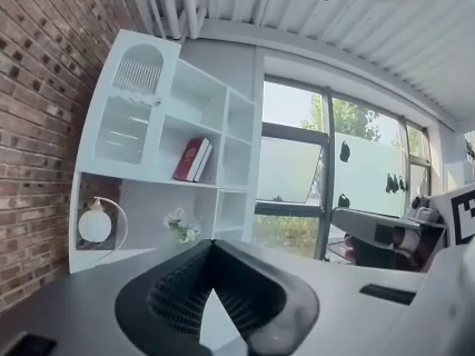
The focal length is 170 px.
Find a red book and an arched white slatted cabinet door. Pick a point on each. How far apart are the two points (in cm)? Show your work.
Red book: at (193, 158), depth ≈ 95.4 cm
Arched white slatted cabinet door: at (137, 75), depth ≈ 66.5 cm
Difference in the image plane ≈ 43.4 cm
Depth difference = 95.4 - 66.5 = 28.9 cm
Distance = √(difference in the image plane² + depth difference²) = √(43.4² + 28.9²) = 52.1 cm
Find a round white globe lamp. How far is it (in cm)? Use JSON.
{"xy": [95, 225], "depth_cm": 54.3}
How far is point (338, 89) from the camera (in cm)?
190.2
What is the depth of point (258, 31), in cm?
149.7
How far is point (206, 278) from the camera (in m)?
0.094
